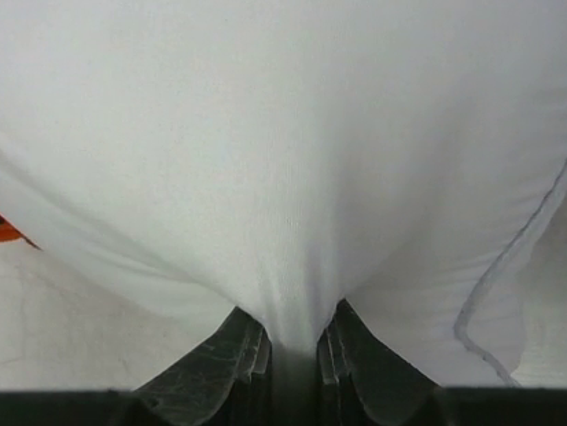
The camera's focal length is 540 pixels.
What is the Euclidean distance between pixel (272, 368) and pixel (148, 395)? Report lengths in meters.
roughly 0.039 m
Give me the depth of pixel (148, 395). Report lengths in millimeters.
roughly 75 mm
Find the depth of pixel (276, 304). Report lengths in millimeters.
roughly 115 mm
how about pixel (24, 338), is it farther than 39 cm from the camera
yes
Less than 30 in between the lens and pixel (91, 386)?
yes
